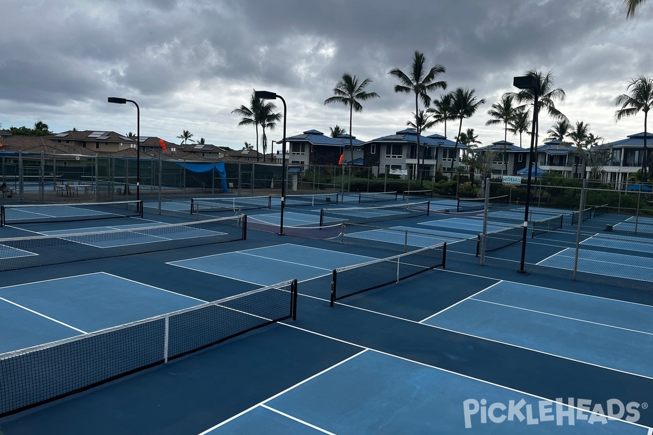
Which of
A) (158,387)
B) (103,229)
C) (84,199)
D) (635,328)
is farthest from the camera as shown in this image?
(84,199)

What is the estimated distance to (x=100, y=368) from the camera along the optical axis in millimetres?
7929

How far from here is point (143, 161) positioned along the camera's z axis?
130ft

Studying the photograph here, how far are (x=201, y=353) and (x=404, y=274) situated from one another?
790 cm

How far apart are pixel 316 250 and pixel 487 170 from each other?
3654 cm

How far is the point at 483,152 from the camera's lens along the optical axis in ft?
206

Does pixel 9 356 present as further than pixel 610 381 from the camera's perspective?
No

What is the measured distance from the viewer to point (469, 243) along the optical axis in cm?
2219

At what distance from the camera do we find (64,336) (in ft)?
30.6

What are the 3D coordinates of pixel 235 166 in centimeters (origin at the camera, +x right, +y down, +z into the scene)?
(-909, -507, 5239)

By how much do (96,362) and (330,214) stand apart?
2385 centimetres

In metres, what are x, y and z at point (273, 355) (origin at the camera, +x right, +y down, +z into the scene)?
(-0.89, 2.33, 8.92)

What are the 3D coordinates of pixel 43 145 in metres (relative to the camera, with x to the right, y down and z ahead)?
(-23.11, -5.91, 42.85)

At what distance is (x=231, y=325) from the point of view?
10182mm

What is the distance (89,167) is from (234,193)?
24.0m

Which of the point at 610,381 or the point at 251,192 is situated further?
the point at 251,192

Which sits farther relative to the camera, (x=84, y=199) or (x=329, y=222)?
(x=84, y=199)

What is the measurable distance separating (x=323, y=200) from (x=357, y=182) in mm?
14875

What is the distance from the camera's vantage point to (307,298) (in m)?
12.6

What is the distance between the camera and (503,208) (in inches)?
1611

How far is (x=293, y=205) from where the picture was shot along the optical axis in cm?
3567

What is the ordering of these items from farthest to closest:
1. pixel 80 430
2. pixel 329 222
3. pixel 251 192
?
pixel 251 192
pixel 329 222
pixel 80 430

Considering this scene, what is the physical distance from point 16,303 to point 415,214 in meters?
26.3
